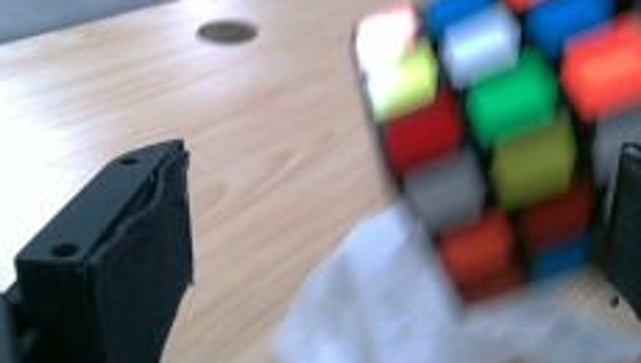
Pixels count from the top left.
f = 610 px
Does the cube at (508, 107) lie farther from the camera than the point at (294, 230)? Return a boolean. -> false
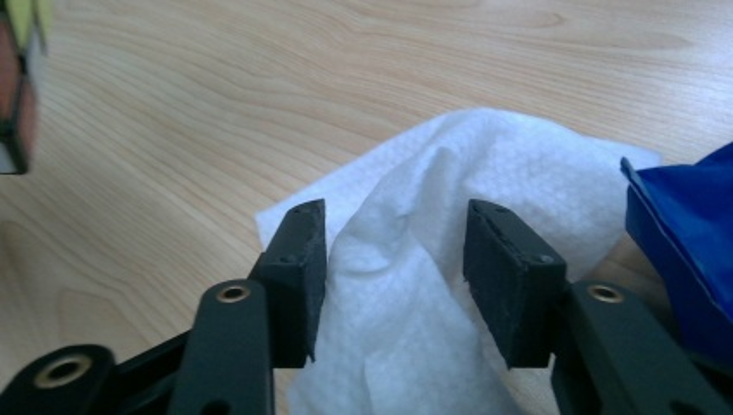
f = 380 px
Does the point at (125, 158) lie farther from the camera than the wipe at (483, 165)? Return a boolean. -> true
